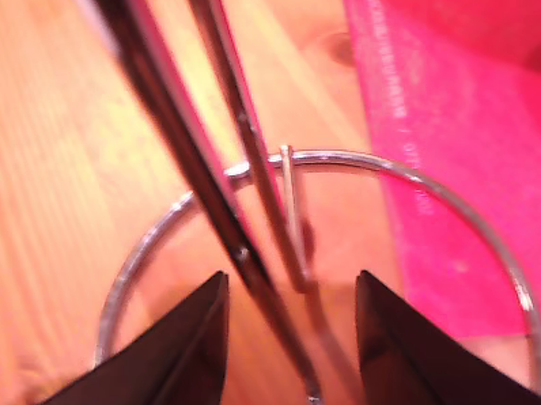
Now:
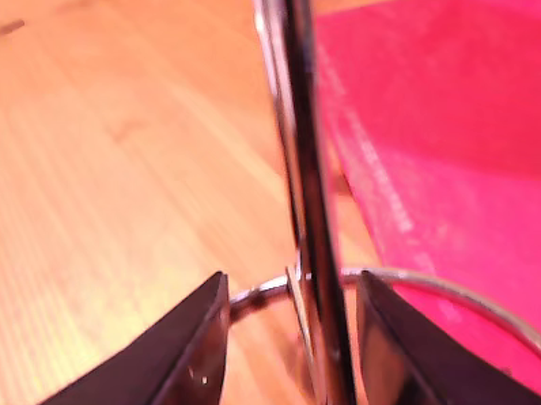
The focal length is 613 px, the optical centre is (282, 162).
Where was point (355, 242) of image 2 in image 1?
[350, 120]
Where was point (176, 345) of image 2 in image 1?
on the gripper
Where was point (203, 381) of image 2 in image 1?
on the gripper
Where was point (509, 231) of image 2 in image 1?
[497, 128]
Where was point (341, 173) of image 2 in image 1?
[348, 40]
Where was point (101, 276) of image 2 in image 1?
[116, 128]
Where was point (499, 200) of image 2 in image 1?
[497, 92]
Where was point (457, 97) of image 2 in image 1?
out of view
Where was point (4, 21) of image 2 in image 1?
out of view
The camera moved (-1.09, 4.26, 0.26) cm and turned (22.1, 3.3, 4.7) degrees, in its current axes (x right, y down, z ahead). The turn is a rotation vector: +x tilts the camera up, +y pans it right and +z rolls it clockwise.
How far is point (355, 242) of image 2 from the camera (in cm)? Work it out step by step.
Match in image 1: (350, 120)
Lens distortion: small
With the camera's turn undone = (350, 120) rotated by (-22.1, -3.3, -4.7) degrees = (323, 358)
Shift in y = 358 - 242 = 116 px
Pixels from centre = 358 - 162 = 196 px
Depth = (focal length · move down - pixels from centre · move ahead) / shift = (613 · 4.26 - 196 · 0.26) / 116 = (2611.38 - 50.96) / 116 = 2560.42 / 116 = 22.1 cm
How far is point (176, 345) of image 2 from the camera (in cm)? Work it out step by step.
Match in image 1: it moves with the camera, so can't triangulate
Depth by eye ≈ 9.6 cm
